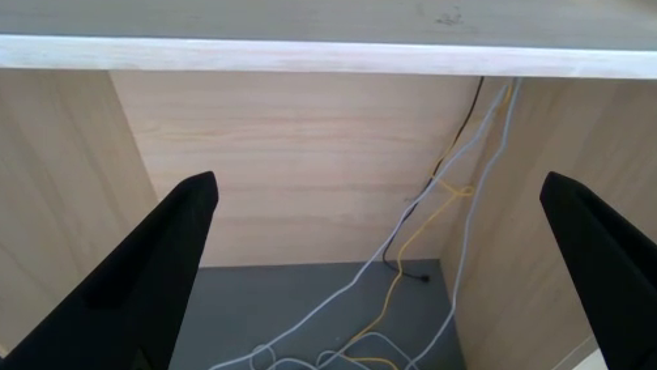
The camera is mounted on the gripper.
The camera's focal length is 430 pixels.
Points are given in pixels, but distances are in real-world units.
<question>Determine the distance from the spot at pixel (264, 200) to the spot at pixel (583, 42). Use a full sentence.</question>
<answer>Measured point to point, the spot at pixel (264, 200) and the spot at pixel (583, 42) are 910 mm apart.</answer>
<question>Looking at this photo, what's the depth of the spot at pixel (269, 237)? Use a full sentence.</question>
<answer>The z-distance from the camera to the spot at pixel (269, 237) is 1226 mm.</answer>
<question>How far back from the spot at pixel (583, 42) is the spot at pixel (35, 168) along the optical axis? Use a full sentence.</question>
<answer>Relative to the camera, the spot at pixel (35, 168) is deeper than the spot at pixel (583, 42) by 340 mm.</answer>
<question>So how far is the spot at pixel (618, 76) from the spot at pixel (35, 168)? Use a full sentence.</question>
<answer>The actual distance between the spot at pixel (618, 76) and the spot at pixel (35, 168) is close to 689 mm.</answer>
